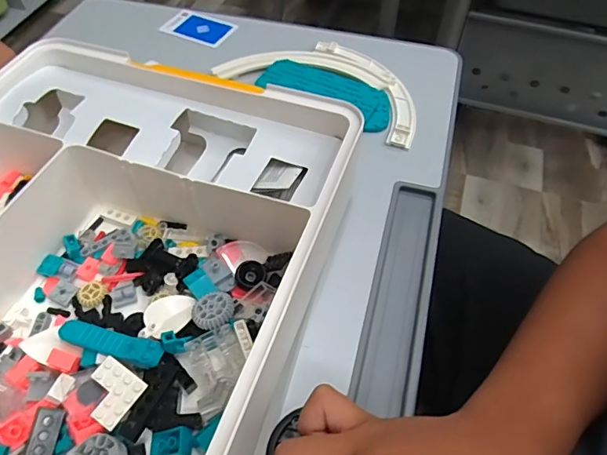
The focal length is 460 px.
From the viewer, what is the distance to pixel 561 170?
1285 mm

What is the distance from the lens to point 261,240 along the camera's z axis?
0.358 meters

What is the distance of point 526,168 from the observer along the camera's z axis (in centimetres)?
126.6

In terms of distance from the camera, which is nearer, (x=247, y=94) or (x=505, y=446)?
(x=505, y=446)

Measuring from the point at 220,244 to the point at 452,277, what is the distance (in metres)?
0.273

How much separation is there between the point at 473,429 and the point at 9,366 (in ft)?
0.922

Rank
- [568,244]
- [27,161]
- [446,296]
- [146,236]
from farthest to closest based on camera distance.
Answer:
[568,244] > [446,296] > [27,161] > [146,236]

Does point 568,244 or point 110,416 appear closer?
point 110,416

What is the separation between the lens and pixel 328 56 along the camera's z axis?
526 mm

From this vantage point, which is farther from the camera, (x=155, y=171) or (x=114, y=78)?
(x=114, y=78)

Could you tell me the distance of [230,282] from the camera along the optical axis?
1.127 feet

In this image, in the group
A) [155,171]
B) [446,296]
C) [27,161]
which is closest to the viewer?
[155,171]

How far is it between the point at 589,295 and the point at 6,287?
404mm

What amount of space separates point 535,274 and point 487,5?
732mm

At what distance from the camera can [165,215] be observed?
0.378 m

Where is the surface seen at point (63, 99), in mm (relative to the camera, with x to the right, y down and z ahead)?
(-206, -110, 399)

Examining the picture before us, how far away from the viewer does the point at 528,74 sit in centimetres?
105.0

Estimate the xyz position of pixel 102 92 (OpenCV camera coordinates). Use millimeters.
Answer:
(-171, -114, 395)

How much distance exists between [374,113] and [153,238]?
0.248 metres

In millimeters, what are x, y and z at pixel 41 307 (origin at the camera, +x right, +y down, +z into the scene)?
(-189, 57, 335)

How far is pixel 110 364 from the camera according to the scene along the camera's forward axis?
29.0cm

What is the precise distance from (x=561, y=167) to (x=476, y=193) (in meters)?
0.296

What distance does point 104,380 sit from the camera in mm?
285
